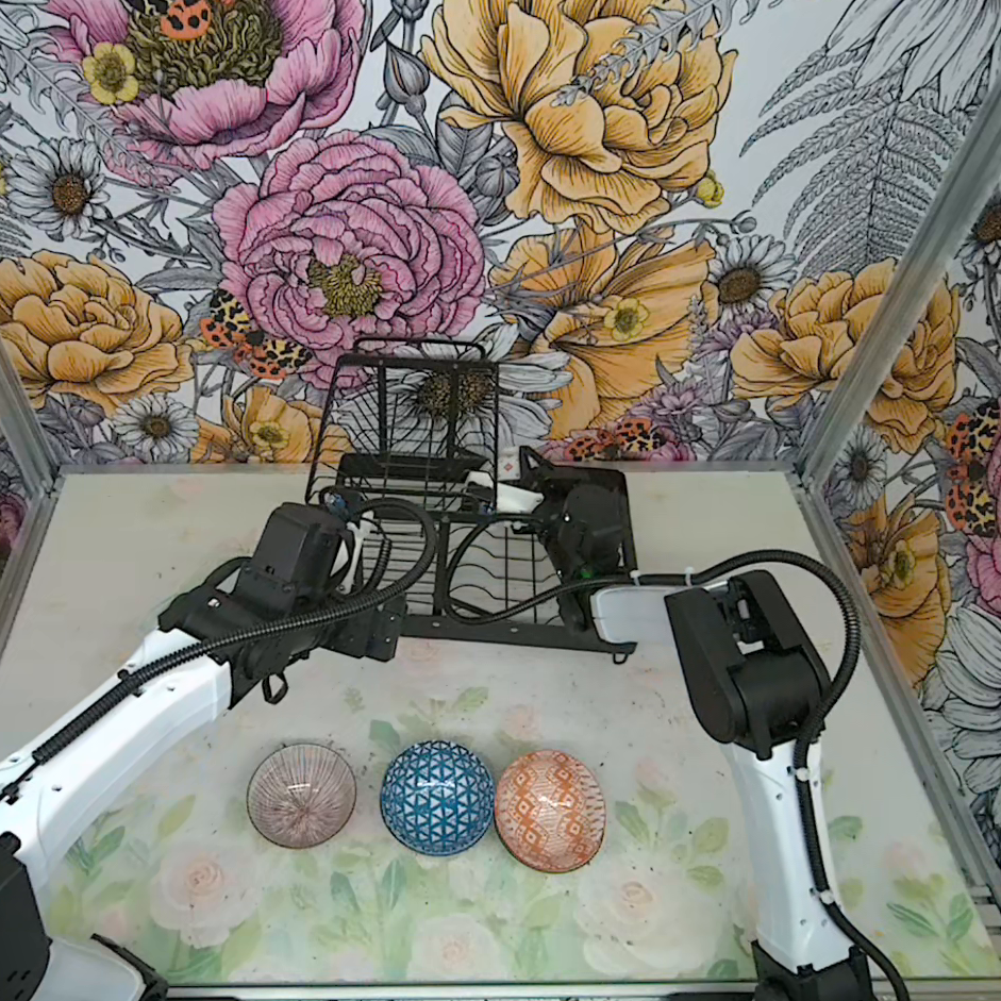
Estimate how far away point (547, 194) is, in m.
0.957
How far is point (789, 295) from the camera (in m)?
1.060
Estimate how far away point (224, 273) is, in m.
1.024
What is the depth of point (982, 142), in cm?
88.2
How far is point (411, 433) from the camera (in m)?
1.240
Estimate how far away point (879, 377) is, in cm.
111.3
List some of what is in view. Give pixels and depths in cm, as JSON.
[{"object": "blue patterned bowl", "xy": [437, 795], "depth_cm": 87.4}, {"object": "orange red patterned bowl", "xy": [549, 812], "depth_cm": 86.5}, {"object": "pink patterned bowl", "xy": [302, 794], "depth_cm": 89.6}]
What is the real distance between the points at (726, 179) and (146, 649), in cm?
84.3
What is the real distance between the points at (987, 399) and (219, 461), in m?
1.017
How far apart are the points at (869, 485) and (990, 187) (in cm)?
39.8
